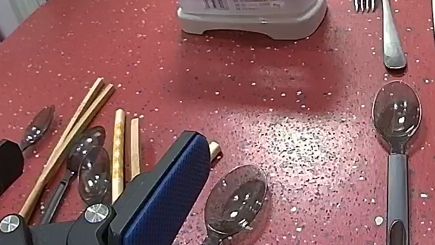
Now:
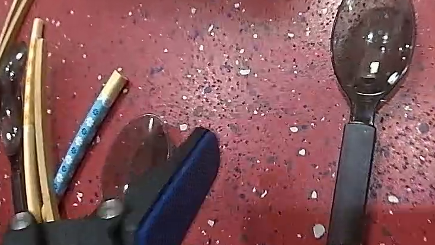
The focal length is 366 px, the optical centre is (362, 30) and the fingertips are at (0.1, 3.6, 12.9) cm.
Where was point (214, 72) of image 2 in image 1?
[293, 142]
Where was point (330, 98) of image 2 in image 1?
[375, 149]
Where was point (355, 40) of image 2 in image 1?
[386, 112]
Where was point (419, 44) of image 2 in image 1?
[423, 116]
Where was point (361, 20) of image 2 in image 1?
[389, 103]
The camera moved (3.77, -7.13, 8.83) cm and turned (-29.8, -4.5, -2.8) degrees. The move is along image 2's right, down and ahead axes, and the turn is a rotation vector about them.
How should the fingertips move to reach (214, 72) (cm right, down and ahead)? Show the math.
Same point in image 1: (293, 142)
Lens distortion: large, but it mostly cancels out here
With the camera's turn undone = (293, 142) rotated by (29.8, 4.5, 2.8) degrees = (323, -56)
Parallax in y = -56 − 72 = -128 px
Pixels from centre = -56 − 30 = -86 px
Depth = (focal length × move down − pixels from centre × move ahead) ÷ parallax = (366 × (-7.13) − (-86) × 8.83) ÷ (-128) = (-2609.58 − (-759.38)) ÷ (-128) = -1850.2 ÷ (-128) = 14.5 cm
Right of the camera ≈ -6.2 cm
Down from the camera ≈ 1.7 cm
Offset = (right, down, depth) − fingertips = (-6.2, 1.7, 14.5) − (0.1, 3.6, 12.9) = (-6.3, -1.9, 1.6) cm
Between the fingers? no
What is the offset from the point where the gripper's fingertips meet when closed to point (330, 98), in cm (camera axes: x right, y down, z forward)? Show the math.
Same point in image 1: (375, 149)
Lens distortion: small
With the camera's turn undone = (375, 149) rotated by (29.8, 4.5, 2.8) degrees = (403, -45)
Parallax in y = -45 − 98 = -143 px
Pixels from centre = -45 − 30 = -75 px
Depth = (focal length × move down − pixels from centre × move ahead) ÷ parallax = (366 × (-7.13) − (-75) × 8.83) ÷ (-143) = (-2609.58 − (-662.25)) ÷ (-143) = -1947.33 ÷ (-143) = 13.6 cm
Right of the camera = (x − centre x) × depth ÷ focal length = (330 − 362) × 13.6 ÷ 366 = -1.2 cm
Down from the camera = (y − centre y) × depth ÷ focal length = (98 − 30) × 13.6 ÷ 366 = 2.5 cm
Offset = (right, down, depth) − fingertips = (-1.2, 2.5, 13.6) − (0.1, 3.6, 12.9) = (-1.3, -1.1, 0.7) cm
Between the fingers? maybe
